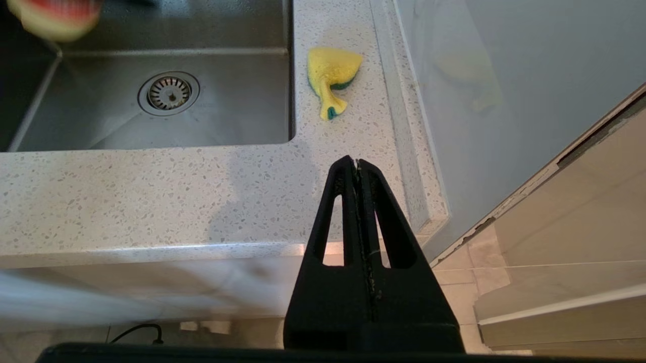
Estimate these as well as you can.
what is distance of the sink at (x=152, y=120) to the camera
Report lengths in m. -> ~0.603 m
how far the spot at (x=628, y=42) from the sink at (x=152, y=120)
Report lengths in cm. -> ~65.3 cm
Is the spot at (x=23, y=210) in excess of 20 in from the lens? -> No
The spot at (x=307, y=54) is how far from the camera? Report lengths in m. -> ~0.389 m
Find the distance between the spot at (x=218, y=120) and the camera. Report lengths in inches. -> ~23.9 in
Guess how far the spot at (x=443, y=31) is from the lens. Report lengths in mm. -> ~256 mm
